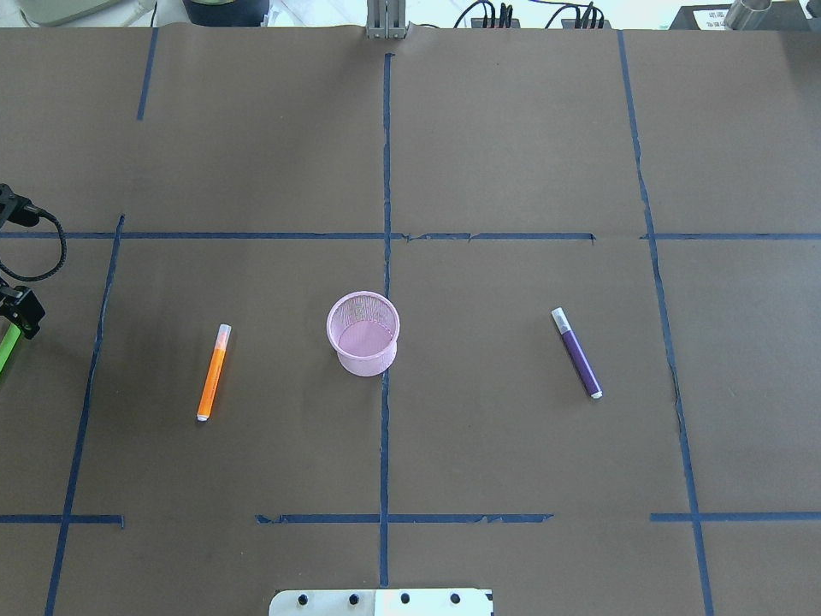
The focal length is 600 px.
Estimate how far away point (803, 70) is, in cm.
102.0
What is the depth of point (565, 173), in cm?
93.9
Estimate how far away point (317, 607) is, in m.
0.71
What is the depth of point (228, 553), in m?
0.74
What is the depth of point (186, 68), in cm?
99.9
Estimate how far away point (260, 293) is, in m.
0.86
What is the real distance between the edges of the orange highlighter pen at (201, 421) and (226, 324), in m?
0.14
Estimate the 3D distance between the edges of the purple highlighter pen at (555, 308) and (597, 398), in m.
0.14
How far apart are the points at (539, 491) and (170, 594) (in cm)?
47.0
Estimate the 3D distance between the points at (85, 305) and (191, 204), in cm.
21.1
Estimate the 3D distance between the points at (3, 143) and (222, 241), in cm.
39.9
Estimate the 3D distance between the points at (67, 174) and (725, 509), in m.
1.06
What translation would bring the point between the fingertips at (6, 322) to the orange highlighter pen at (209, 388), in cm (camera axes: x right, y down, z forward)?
28.5, 8.8, -1.8
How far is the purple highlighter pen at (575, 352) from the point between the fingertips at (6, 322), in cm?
78.4
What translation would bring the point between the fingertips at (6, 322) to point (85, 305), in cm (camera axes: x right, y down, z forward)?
9.1, -2.5, 3.4
